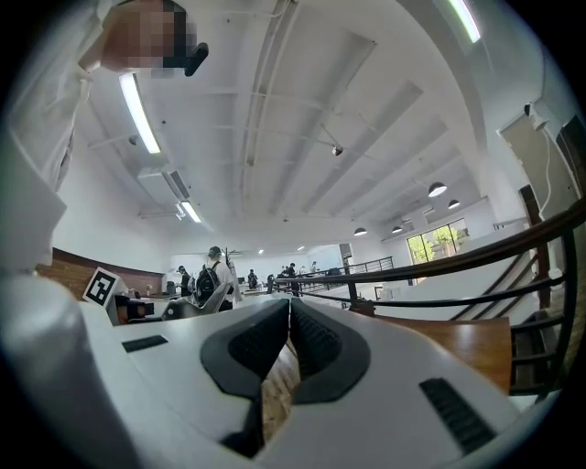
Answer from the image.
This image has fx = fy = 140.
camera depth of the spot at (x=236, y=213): 509 cm
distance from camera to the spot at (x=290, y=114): 209 cm
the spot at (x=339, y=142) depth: 287 cm
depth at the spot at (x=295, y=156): 316 cm
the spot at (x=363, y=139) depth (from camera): 279 cm
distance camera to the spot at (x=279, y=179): 394 cm
